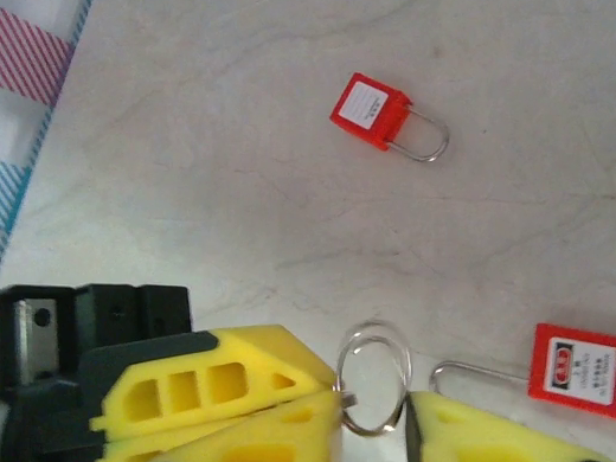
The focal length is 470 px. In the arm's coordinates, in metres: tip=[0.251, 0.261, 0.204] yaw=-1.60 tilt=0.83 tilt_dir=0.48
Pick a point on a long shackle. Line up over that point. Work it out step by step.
Long shackle: at (481, 370)
Going straight down, the gripper lands at: (528, 376)
Offset right in the picture ≈ -0.029 m
Offset up in the picture ≈ 0.002 m
Picture right, in the arm's axes = (cos(yaw), sin(yaw)) = (cos(-1.60), sin(-1.60)) = (-0.029, -1.000)
Picture up, in the arm's axes = (-sin(yaw), cos(yaw)) = (1.000, -0.029)
Move = offset right * picture right + offset up * picture up = -0.029 * (-0.029, -1.000) + 0.002 * (1.000, -0.029) = (0.003, 0.029) m
New position = tip + move = (0.251, 0.261) + (0.003, 0.029) = (0.254, 0.290) m
Distance to move = sqrt(0.003^2 + 0.029^2) = 0.029 m
Lined up to begin with (within 0.02 m)? 0.029 >= 0.02, so no
